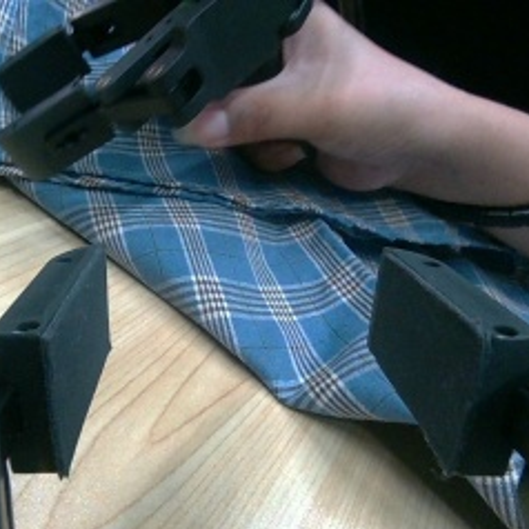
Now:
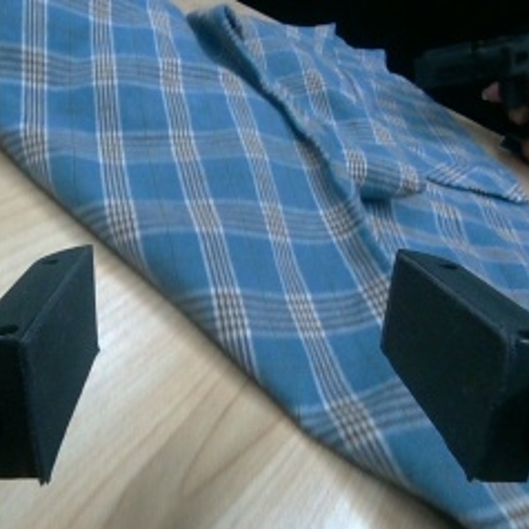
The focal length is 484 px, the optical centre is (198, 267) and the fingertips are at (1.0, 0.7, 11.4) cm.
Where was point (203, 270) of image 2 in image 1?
[184, 260]
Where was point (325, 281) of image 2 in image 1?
[293, 274]
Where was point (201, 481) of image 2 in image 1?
[169, 429]
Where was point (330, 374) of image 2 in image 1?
[303, 352]
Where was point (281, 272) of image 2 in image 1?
[253, 266]
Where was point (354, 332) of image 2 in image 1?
[322, 313]
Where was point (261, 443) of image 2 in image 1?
[226, 399]
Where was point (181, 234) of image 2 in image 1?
[162, 230]
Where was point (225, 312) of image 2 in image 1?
[206, 296]
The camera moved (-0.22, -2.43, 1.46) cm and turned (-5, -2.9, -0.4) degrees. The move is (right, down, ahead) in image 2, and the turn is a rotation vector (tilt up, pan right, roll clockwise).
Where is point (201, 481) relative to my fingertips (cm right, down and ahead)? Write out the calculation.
Same point in image 1: (169, 429)
Lens distortion: small
Corrected for the turn = (169, 429) rotated by (5, 2.9, 0.4) degrees = (193, 383)
Parallax in y = 383 − 481 = -98 px
Pixels from centre = 383 − 267 = 116 px
Depth = (focal length × move down − pixels from centre × move ahead) ÷ parallax = (484 × (-2.43) − 116 × 1.46) ÷ (-98) = (-1176.12 − 169.36) ÷ (-98) = -1345.48 ÷ (-98) = 13.7 cm
Right of the camera = (x − centre x) × depth ÷ focal length = (201 − 198) × 13.7 ÷ 484 = 0.1 cm
Down from the camera = (y − centre y) × depth ÷ focal length = (481 − 267) × 13.7 ÷ 484 = 6.1 cm
From the fingertips = (right, down, depth) − fingertips = (0.1, 6.1, 13.7) − (1.0, 0.7, 11.4) = (-0.9, 5.4, 2.3) cm
Is that point where the fingertips would close? no
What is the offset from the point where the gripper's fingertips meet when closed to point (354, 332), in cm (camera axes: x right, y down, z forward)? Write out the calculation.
Same point in image 1: (322, 313)
Lens distortion: small
Corrected for the turn = (322, 313) rotated by (5, 2.9, 0.4) degrees = (348, 272)
Parallax in y = 272 − 332 = -60 px
Pixels from centre = 272 − 267 = 5 px
Depth = (focal length × move down − pixels from centre × move ahead) ÷ parallax = (484 × (-2.43) − 5 × 1.46) ÷ (-60) = (-1176.12 − 7.3) ÷ (-60) = -1183.42 ÷ (-60) = 19.7 cm
Right of the camera = (x − centre x) × depth ÷ focal length = (354 − 198) × 19.7 ÷ 484 = 6.3 cm
Down from the camera = (y − centre y) × depth ÷ focal length = (332 − 267) × 19.7 ÷ 484 = 2.6 cm
From the fingertips = (right, down, depth) − fingertips = (6.3, 2.6, 19.7) − (1.0, 0.7, 11.4) = (5.3, 1.9, 8.3) cm
Is that point where the fingertips would close? no
